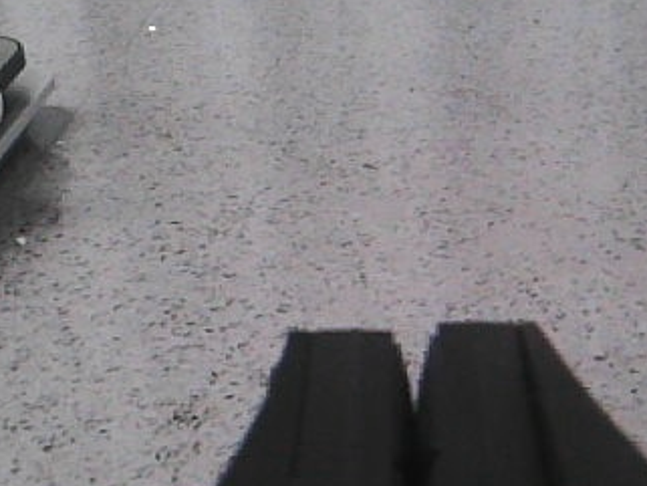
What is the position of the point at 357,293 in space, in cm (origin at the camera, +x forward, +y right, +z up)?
(28.8, 1.0, -1.4)

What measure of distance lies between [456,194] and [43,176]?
0.149 m

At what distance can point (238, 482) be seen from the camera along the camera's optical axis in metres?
0.085

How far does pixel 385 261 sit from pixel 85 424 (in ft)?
0.322

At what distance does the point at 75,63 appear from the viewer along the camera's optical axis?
46.3 centimetres

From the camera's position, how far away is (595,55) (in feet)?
1.418

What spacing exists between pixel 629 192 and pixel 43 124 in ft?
0.759

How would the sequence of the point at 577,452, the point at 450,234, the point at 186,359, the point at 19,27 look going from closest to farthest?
the point at 577,452, the point at 186,359, the point at 450,234, the point at 19,27

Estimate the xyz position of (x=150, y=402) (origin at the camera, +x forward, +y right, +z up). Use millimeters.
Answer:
(256, -43, -39)

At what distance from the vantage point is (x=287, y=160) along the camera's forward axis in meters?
0.363

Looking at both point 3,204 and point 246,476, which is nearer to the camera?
point 246,476

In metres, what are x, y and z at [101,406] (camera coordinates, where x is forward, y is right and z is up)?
(0.256, -0.054, -0.040)

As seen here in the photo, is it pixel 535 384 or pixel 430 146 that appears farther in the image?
pixel 430 146

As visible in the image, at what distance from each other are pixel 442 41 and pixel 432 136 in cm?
10.4

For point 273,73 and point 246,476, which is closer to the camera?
point 246,476

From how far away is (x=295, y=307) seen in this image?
0.933ft

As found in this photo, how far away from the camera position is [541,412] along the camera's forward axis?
0.091 metres

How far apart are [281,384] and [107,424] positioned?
6.30 inches

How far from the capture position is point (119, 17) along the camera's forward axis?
0.519 meters

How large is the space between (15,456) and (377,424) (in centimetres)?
17.4

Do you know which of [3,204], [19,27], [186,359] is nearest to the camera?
[186,359]

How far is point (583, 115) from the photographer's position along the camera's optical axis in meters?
0.378

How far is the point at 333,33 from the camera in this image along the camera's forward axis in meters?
0.477
